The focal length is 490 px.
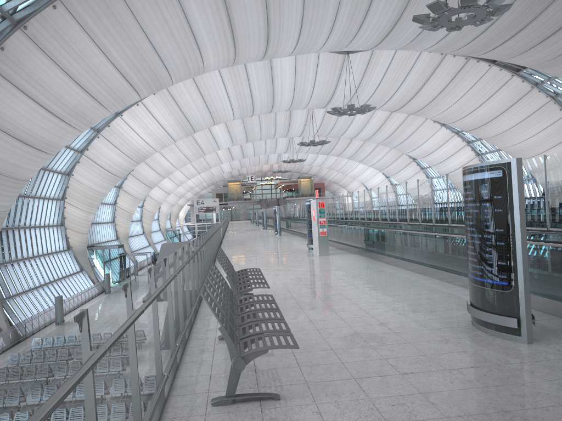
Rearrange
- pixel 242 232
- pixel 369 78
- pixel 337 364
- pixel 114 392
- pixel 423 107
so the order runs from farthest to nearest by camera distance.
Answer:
pixel 423 107 > pixel 369 78 > pixel 242 232 > pixel 337 364 > pixel 114 392

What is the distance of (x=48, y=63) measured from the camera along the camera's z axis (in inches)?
905

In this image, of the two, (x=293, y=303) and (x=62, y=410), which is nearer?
(x=62, y=410)

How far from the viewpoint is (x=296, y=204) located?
41.1 meters

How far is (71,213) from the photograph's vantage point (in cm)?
4310

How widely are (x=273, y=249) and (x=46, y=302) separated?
22830 millimetres

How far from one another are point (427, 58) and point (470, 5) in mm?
23089

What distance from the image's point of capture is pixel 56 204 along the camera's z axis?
4130cm

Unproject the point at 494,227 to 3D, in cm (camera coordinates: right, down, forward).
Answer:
(226, 18, 514)

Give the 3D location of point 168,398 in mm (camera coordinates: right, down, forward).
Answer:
(-923, 1543, 3984)

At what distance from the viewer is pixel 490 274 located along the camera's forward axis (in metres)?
5.23

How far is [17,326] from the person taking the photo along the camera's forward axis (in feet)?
90.3

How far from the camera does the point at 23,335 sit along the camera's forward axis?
28254 mm

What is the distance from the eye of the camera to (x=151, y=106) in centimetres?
4031

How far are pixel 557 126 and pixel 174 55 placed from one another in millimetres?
36852

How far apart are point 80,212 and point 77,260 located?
14.6ft

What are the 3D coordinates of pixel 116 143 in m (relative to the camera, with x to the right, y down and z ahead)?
(-14.10, -5.77, 41.75)

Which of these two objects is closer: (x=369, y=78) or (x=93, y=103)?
(x=93, y=103)

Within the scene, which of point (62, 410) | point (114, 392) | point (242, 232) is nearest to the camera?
point (62, 410)

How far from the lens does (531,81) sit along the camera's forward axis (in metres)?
42.4

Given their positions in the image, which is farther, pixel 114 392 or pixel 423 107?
pixel 423 107

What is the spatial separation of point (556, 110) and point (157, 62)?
36428 mm

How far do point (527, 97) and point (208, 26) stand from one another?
32.0 meters
